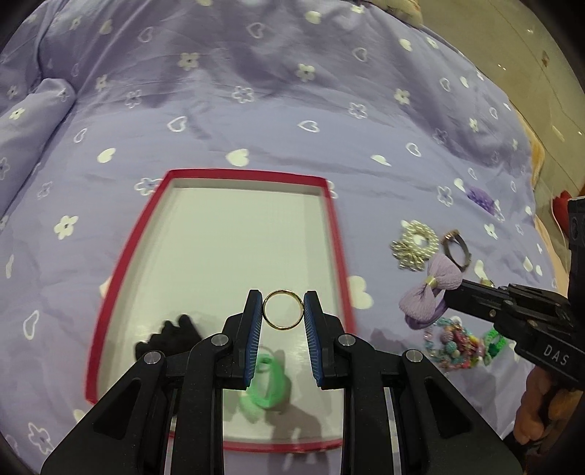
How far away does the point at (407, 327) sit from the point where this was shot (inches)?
7 inches
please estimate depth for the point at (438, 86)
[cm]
36 centimeters
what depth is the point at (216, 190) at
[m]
0.29 meters
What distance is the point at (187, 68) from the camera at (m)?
0.32 meters
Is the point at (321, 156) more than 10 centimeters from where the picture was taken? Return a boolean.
true
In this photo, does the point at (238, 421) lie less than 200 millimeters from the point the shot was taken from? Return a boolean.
true
